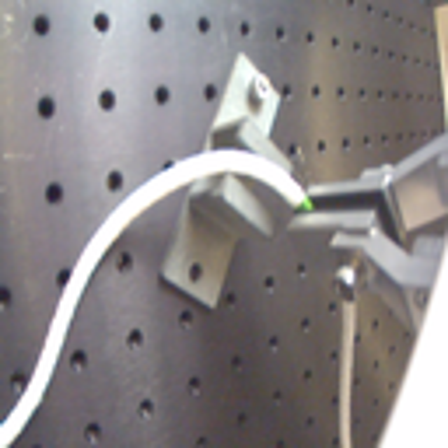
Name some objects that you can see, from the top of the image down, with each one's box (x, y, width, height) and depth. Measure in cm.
gray plastic bracket: [161, 56, 129, 252]; 14.8 cm
metal screw: [248, 74, 25, 31]; 17.5 cm

